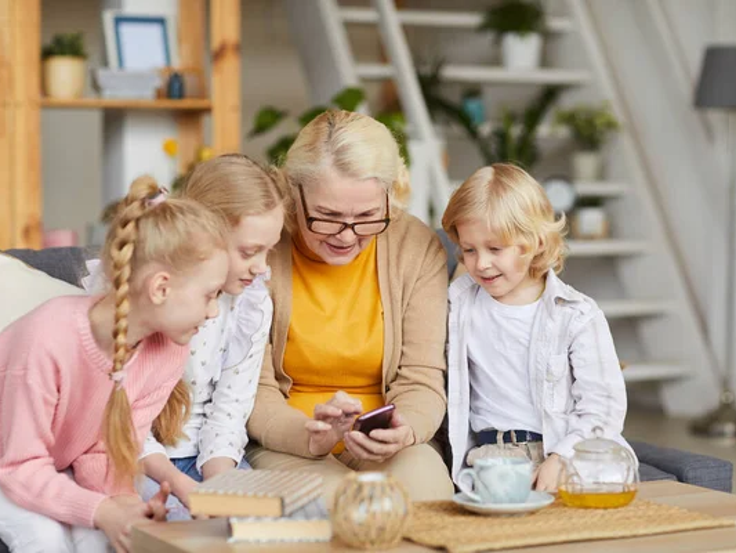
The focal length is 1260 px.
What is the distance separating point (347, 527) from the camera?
67.6 inches

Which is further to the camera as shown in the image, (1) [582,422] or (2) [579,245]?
(2) [579,245]

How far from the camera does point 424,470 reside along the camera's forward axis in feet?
7.82

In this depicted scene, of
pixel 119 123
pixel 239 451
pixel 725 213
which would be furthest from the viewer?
pixel 725 213

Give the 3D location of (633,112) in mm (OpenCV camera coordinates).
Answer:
(1362, -841, 6441)

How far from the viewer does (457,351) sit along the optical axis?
2.65 metres

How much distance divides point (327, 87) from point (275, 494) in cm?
434

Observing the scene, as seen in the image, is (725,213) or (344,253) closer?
(344,253)

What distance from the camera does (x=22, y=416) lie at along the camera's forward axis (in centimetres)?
203

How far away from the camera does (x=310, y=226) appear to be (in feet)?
8.20

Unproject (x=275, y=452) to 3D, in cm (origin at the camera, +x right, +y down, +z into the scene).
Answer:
(-18, 35, 249)

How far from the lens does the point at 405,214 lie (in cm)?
277

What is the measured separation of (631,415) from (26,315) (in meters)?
4.43

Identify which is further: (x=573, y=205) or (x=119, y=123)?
(x=573, y=205)

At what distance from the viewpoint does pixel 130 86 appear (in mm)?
4658

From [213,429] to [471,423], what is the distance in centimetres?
57

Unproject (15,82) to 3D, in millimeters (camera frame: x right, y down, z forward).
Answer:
(-1256, -692, 4484)

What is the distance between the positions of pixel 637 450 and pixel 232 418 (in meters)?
0.95

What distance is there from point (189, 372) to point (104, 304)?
36 centimetres

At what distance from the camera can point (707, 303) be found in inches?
237

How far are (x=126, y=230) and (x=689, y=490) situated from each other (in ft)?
3.54

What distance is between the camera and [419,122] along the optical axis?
5.55m

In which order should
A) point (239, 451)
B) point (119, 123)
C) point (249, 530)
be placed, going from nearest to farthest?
1. point (249, 530)
2. point (239, 451)
3. point (119, 123)
